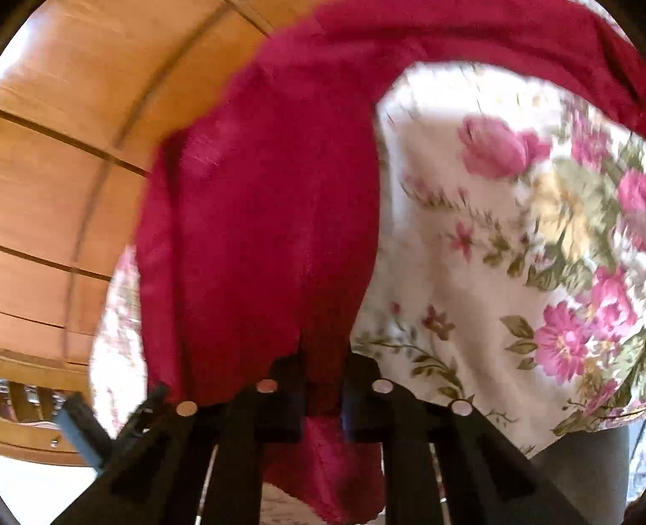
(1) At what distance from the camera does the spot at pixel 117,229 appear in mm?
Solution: 498 mm
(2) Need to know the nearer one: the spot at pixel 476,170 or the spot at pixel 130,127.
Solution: the spot at pixel 476,170
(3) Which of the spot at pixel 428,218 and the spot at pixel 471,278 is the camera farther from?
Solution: the spot at pixel 428,218
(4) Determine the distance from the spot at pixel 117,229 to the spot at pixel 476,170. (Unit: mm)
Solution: 716 mm
